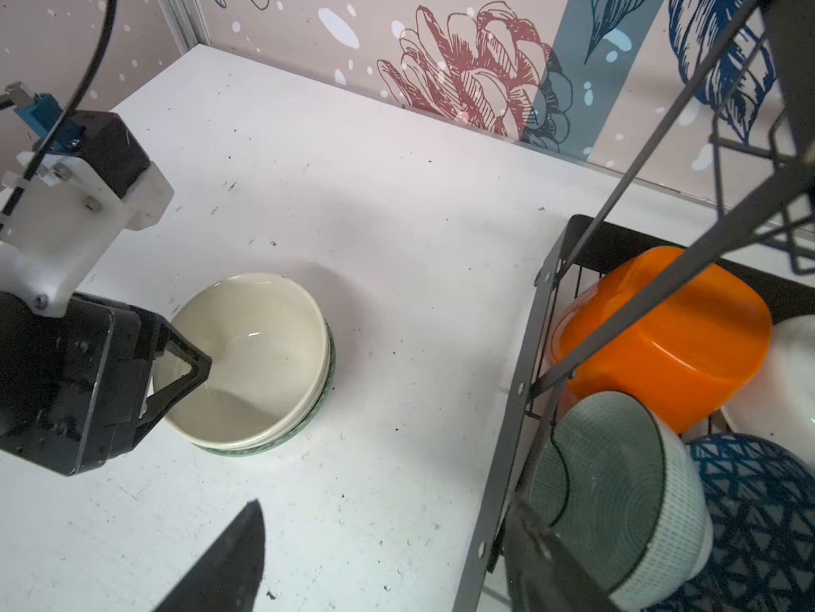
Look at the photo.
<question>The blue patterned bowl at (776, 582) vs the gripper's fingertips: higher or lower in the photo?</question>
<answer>lower</answer>
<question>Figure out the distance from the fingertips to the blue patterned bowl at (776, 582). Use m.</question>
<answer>0.263</answer>
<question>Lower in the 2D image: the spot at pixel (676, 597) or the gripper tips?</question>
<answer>the spot at pixel (676, 597)</answer>
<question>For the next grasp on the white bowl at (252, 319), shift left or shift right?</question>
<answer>left</answer>
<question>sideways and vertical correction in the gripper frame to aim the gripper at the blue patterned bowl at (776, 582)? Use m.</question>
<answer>right 0.222 and down 0.131</answer>
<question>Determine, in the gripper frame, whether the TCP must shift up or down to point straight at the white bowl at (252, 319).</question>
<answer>down</answer>
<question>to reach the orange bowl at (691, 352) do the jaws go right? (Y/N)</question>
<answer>Y</answer>
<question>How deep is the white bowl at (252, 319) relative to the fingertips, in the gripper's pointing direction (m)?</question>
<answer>0.187</answer>
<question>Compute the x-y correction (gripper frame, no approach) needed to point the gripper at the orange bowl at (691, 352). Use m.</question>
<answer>right 0.180 and down 0.026</answer>
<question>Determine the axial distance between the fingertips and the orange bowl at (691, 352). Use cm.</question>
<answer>11.4</answer>
